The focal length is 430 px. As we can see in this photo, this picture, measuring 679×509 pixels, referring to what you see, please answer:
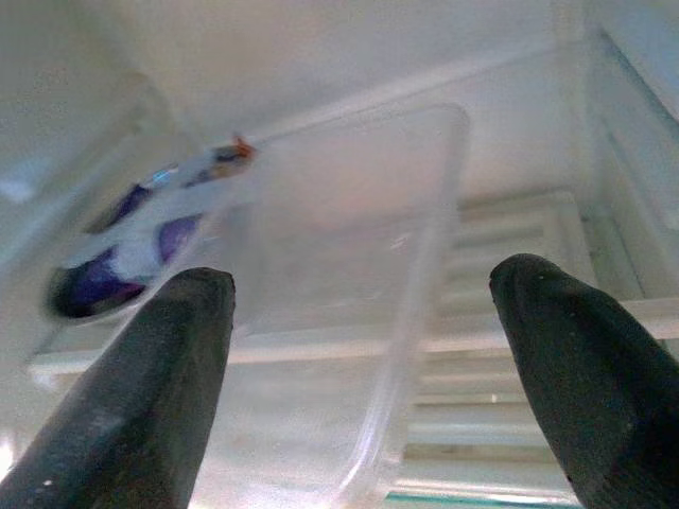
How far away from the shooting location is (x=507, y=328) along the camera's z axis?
9.5 centimetres

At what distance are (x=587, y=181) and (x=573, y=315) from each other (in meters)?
0.307

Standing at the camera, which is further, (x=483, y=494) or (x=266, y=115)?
(x=266, y=115)

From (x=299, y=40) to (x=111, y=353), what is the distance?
30.2 centimetres

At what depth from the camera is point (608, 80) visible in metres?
0.251

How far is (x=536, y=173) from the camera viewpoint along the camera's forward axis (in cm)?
34.8

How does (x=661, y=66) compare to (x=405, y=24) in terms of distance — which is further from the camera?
(x=405, y=24)

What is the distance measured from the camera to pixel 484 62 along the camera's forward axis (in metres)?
0.295

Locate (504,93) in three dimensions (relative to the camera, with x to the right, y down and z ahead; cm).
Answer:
(11.8, -11.0, 30.6)

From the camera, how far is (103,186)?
0.333 metres

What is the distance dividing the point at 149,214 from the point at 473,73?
23.8 centimetres

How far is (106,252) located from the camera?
0.871ft

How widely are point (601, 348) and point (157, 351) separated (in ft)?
0.217

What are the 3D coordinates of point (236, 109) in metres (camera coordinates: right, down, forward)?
(-0.086, -0.118, 0.367)

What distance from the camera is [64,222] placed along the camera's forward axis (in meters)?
0.301

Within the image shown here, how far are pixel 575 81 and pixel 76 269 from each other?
13.63 inches

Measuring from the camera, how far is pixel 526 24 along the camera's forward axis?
27.7cm

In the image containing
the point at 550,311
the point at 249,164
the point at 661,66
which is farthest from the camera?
the point at 249,164

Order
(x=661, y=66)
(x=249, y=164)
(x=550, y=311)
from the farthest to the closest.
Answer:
(x=249, y=164) > (x=661, y=66) > (x=550, y=311)

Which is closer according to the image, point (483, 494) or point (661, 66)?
point (661, 66)

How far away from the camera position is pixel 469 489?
0.244 meters

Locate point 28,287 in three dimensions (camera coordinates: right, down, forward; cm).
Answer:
(-19.6, 2.5, 27.4)

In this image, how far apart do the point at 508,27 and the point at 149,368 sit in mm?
305
